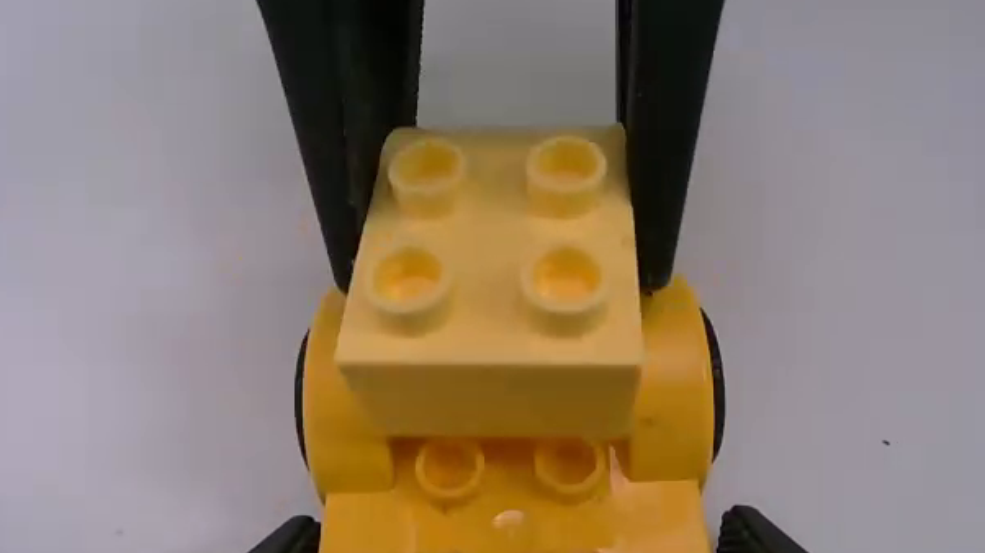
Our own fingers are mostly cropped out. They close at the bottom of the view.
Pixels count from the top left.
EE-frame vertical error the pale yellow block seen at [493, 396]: 34 millimeters up
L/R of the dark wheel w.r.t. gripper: Right
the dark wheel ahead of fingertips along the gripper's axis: 8 millimeters
